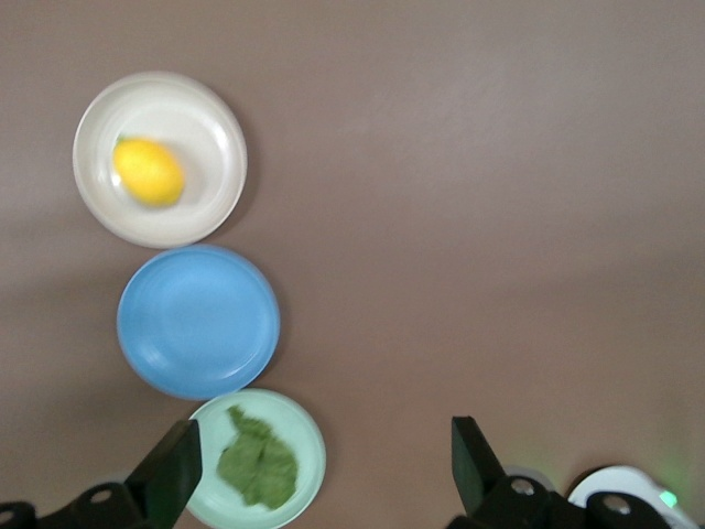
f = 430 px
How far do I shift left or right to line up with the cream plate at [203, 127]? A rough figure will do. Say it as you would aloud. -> left: seven inches
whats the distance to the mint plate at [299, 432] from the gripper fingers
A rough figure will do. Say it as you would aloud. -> eighteen inches
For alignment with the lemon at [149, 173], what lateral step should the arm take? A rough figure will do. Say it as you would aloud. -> left: nine inches
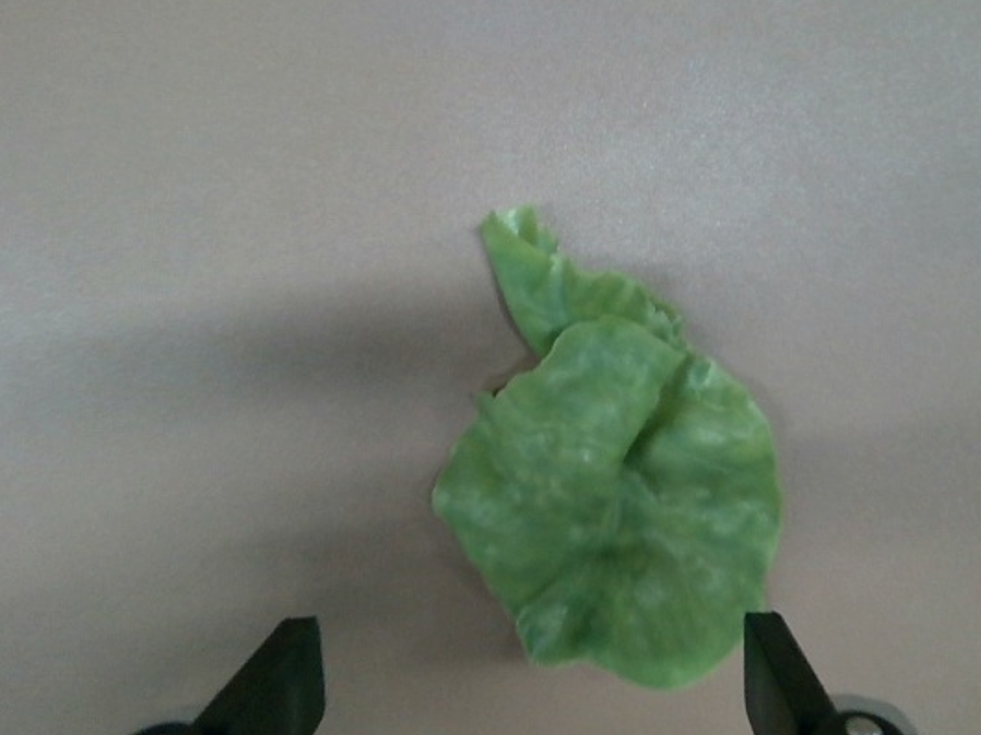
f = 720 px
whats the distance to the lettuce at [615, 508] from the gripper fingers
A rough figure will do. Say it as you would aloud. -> two inches
